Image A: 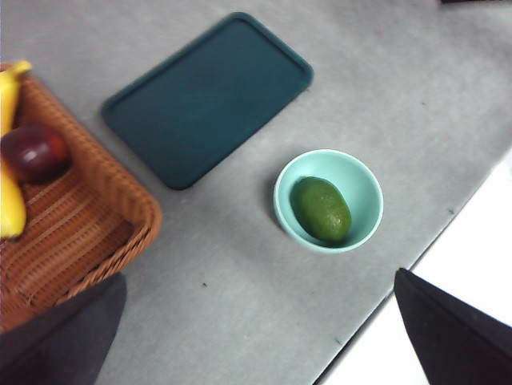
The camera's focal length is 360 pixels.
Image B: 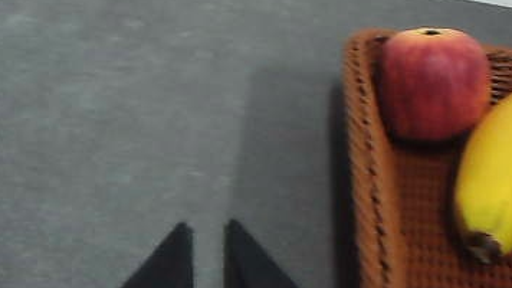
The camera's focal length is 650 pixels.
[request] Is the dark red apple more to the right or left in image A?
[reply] left
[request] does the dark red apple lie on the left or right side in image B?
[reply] right
